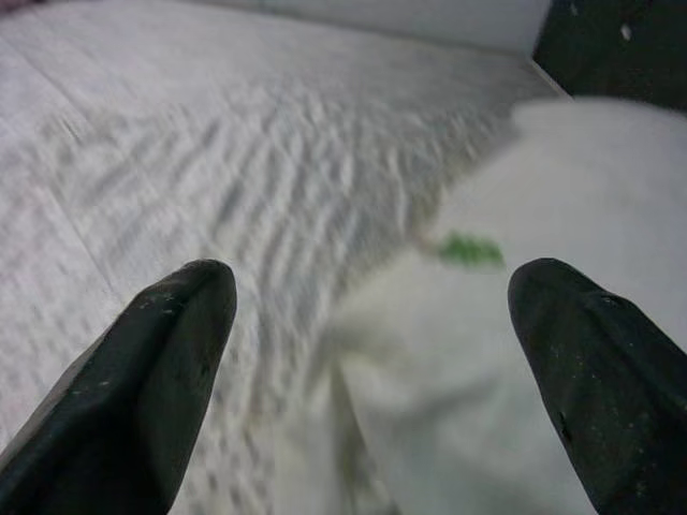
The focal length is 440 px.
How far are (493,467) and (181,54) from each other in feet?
3.045

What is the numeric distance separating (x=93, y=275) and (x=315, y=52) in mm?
801

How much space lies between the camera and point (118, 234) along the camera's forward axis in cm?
44.2

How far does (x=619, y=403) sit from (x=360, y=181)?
53.6 cm

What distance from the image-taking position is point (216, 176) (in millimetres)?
546

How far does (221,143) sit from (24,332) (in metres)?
0.358

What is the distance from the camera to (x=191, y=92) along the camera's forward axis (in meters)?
0.737

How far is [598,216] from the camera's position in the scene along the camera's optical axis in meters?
0.283

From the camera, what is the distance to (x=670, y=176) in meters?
0.320

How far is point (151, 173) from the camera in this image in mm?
534

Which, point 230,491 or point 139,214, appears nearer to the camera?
point 230,491

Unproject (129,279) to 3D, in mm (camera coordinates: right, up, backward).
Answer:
(-196, -19, -397)

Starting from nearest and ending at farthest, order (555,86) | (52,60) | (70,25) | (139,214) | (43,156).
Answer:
(139,214), (43,156), (52,60), (70,25), (555,86)

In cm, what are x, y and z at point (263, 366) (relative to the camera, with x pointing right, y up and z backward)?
(-6.4, -8.5, -34.4)

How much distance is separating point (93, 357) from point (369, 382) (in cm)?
20.6

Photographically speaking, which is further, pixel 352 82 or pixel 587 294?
pixel 352 82

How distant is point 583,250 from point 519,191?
83mm

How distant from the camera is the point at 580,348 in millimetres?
75

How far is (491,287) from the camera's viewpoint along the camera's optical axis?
24.7cm

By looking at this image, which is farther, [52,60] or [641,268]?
[52,60]

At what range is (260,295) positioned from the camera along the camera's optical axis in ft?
1.319

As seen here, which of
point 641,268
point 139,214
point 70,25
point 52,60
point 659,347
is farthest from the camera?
point 70,25

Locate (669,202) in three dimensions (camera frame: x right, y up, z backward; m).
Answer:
(0.217, 0.038, -0.292)
